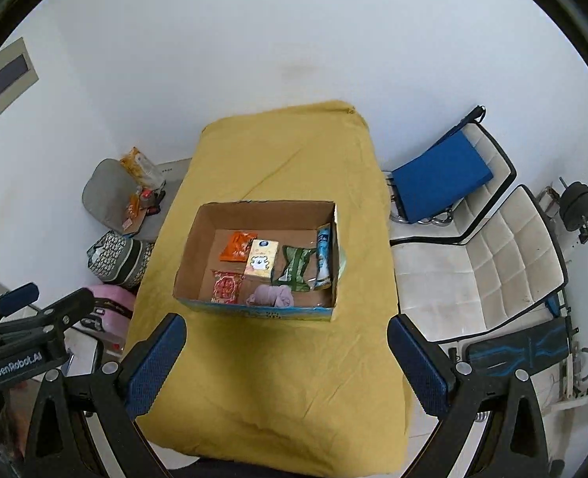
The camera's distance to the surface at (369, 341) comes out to 18.1 in.
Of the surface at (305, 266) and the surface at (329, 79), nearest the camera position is the surface at (305, 266).
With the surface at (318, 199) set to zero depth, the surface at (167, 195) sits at 21.5 in.
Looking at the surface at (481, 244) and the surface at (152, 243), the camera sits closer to the surface at (481, 244).
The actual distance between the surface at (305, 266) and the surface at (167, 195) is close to 41.8 in.
